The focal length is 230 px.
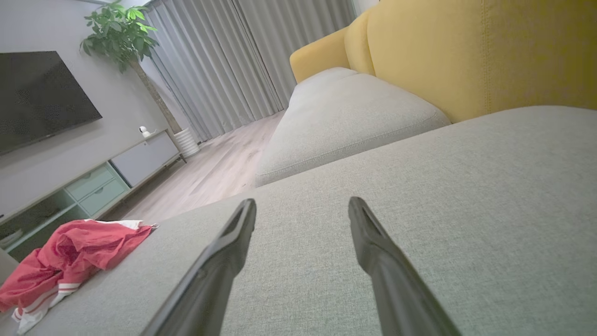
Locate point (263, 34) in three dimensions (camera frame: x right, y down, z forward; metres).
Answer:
(-0.504, -2.163, 3.227)

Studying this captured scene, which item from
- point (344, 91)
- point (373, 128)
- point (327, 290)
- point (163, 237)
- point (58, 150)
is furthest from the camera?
point (58, 150)

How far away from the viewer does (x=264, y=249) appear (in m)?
0.282

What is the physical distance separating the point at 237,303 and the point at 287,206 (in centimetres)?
15.4

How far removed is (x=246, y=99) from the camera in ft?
12.059

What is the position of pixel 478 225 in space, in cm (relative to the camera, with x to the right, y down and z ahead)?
(16.2, 3.4, 20.3)

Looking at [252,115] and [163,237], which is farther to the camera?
[252,115]

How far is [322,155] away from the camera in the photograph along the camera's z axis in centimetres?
60.9

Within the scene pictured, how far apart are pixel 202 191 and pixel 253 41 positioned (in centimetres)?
258.4

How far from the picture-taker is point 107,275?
0.399 m

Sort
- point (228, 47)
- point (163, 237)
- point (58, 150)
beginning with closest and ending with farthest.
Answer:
point (163, 237), point (58, 150), point (228, 47)

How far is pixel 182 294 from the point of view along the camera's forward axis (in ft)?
0.203

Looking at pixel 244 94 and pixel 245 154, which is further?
pixel 244 94

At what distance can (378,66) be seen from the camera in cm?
127.7

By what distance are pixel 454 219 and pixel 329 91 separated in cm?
110.0

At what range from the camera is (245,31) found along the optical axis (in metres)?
3.221

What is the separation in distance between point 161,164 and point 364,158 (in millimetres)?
2825

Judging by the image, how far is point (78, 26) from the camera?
2435mm

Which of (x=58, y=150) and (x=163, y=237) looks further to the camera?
(x=58, y=150)

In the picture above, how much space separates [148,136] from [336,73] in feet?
7.099

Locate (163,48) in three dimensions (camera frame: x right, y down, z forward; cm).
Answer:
(-204.0, -208.6, 337.9)

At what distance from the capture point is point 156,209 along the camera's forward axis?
189.4 centimetres

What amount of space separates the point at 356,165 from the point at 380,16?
0.987m
